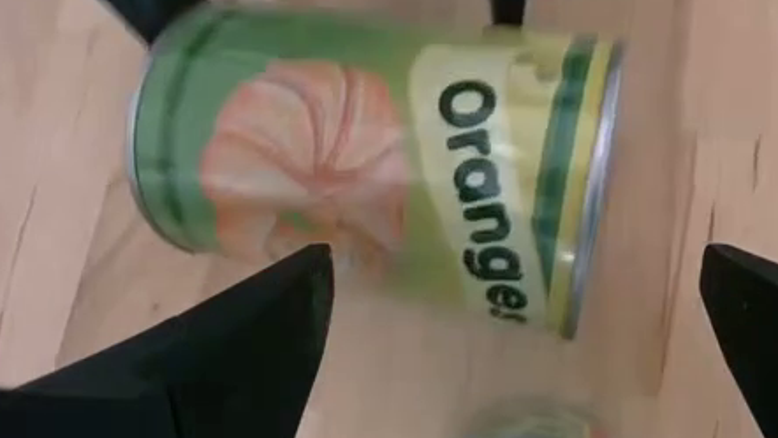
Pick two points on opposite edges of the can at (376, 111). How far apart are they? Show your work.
True size ≈ 5.6 cm
Edge pixels: (341, 272), (396, 25)
Size in the image = √((396 - 341)² + (272 - 25)²) = 253 px
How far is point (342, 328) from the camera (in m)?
0.169
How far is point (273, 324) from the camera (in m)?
0.079
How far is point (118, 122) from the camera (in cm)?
20.1
